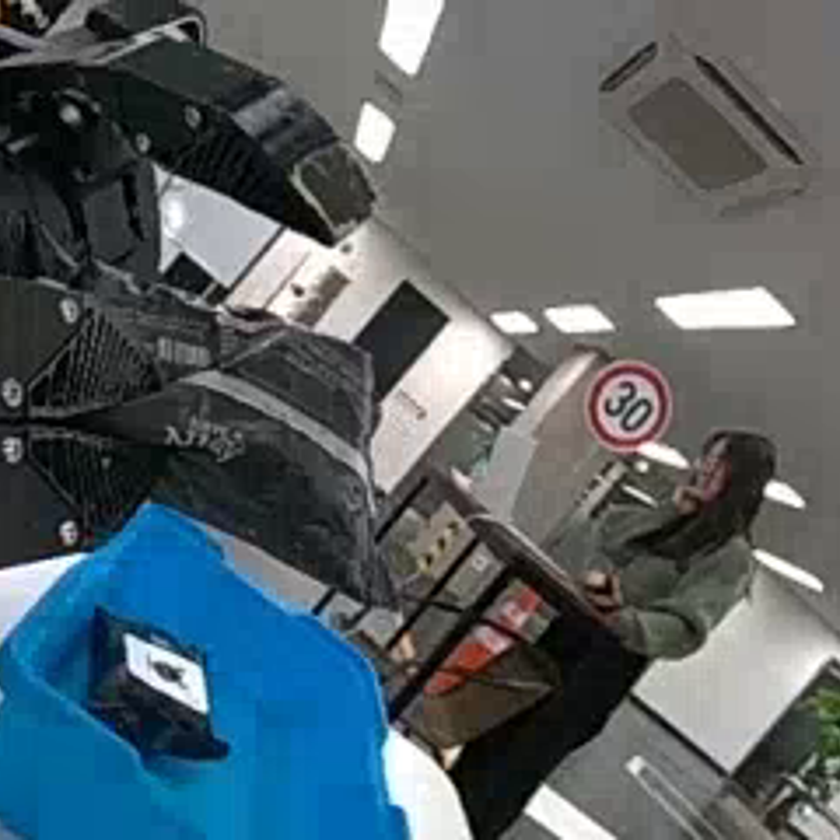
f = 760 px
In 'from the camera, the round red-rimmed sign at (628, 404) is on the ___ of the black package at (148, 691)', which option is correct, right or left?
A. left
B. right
B. right
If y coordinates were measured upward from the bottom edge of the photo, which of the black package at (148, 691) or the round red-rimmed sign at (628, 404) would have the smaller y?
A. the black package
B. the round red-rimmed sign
A. the black package
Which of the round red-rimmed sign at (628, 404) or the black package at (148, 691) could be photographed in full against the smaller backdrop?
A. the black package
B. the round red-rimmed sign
A. the black package
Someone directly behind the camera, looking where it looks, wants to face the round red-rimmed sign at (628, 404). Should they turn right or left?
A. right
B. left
A. right
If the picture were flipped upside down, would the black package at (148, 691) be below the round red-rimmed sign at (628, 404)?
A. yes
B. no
B. no
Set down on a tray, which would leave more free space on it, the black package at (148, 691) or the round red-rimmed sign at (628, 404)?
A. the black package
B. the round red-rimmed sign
A. the black package
